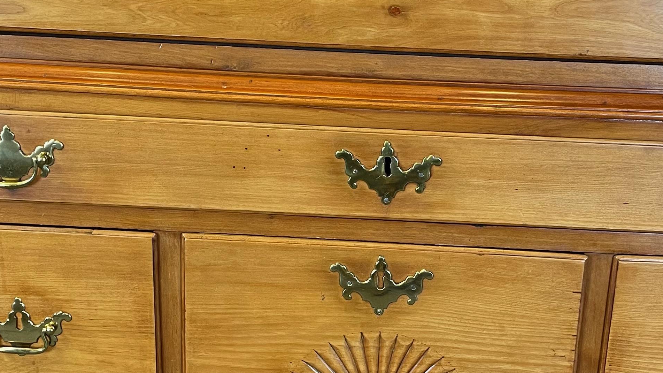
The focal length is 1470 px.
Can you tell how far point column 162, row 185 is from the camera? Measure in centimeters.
127.8
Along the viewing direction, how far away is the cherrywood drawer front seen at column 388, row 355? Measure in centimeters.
132.6
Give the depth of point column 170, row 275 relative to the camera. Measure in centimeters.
130.8
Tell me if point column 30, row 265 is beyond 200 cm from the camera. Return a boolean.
False
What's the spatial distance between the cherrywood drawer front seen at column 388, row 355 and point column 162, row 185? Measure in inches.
10.0
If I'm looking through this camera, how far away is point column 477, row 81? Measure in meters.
1.271
